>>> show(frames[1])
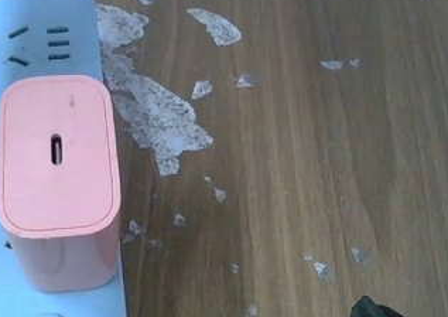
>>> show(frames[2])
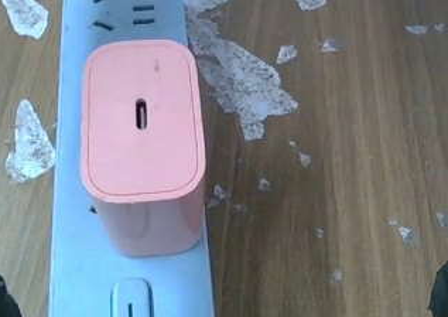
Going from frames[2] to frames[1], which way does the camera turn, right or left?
right
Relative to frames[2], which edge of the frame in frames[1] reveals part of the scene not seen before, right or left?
right
